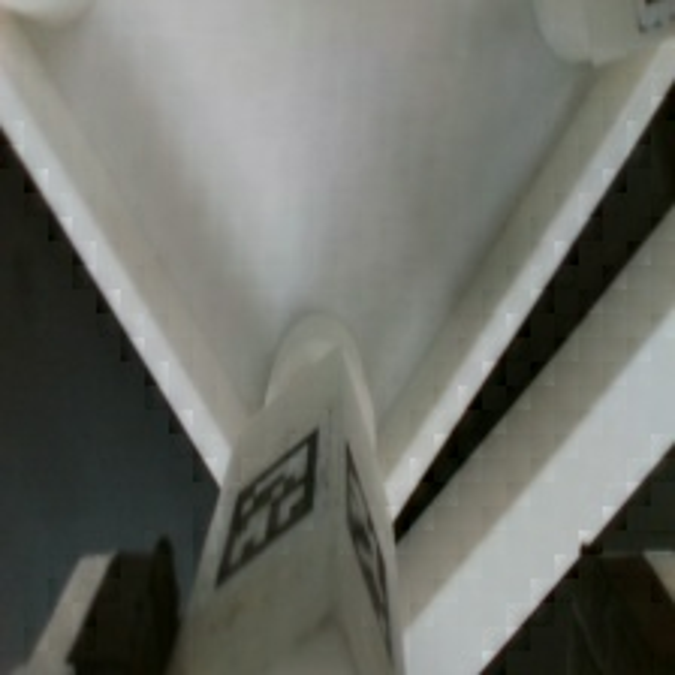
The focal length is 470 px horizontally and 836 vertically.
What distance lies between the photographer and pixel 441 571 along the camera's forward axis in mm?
146

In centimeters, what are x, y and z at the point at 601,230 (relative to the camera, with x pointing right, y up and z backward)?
(8.8, 1.9, -16.2)

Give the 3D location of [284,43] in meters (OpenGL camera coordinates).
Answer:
(-0.018, 0.050, -0.148)

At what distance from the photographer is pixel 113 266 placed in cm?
12.8

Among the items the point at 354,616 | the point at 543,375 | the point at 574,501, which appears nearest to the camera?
the point at 354,616

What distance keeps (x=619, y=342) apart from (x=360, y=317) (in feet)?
0.256

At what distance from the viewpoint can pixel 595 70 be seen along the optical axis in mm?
152

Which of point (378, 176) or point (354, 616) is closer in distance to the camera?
point (354, 616)

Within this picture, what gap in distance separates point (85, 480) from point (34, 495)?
17mm

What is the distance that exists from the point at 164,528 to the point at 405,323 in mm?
91

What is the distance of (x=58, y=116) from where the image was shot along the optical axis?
0.471ft

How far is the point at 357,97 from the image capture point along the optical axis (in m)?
0.151

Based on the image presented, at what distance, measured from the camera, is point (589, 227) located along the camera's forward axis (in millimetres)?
162

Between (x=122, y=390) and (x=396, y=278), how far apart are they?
0.306 feet

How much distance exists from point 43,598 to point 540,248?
0.173m

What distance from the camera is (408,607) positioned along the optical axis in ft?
0.489

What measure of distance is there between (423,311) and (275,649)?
10.2 centimetres

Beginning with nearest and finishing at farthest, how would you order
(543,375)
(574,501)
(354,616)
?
(354,616), (574,501), (543,375)

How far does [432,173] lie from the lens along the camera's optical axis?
0.508 feet

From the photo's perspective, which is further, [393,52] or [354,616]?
[393,52]

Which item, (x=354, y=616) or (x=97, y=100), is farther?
(x=97, y=100)

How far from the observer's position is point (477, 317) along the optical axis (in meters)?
0.146

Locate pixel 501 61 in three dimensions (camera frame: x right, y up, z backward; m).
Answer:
(0.051, 0.049, -0.152)
